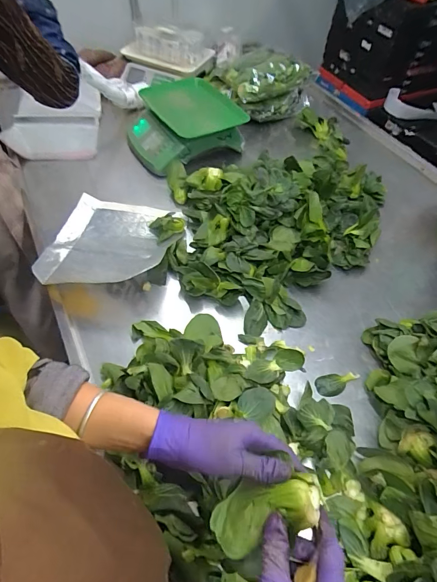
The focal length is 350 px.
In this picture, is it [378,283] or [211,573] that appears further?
[378,283]

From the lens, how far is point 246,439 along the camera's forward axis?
14.13 inches

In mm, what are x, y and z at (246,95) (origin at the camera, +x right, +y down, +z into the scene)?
(87, -598, 1081)

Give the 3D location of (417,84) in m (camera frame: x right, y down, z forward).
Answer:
(0.879, -0.916, 1.566)

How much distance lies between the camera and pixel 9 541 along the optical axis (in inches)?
6.64

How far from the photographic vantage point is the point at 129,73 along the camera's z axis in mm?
1210

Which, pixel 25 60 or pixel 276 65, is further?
pixel 276 65

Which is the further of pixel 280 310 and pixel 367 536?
pixel 280 310

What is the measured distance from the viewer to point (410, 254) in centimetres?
86.7

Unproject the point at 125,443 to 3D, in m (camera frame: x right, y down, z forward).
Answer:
(-0.096, 0.158, 0.366)

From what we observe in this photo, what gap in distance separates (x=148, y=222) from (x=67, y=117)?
476 millimetres

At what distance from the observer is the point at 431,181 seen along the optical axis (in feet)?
3.462

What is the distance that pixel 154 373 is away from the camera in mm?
556

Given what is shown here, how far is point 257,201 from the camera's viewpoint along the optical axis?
76.8cm

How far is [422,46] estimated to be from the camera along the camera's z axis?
1.495 m

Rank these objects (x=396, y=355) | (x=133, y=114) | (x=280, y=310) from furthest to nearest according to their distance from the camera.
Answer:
(x=133, y=114) → (x=280, y=310) → (x=396, y=355)

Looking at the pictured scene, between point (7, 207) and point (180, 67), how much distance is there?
0.761m

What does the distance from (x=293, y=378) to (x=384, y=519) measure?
0.791ft

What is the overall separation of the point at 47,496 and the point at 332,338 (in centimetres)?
58.9

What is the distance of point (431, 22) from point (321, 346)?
1.576 metres

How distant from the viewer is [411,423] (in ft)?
1.655

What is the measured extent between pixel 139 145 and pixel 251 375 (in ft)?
2.348

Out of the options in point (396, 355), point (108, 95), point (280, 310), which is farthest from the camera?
point (108, 95)
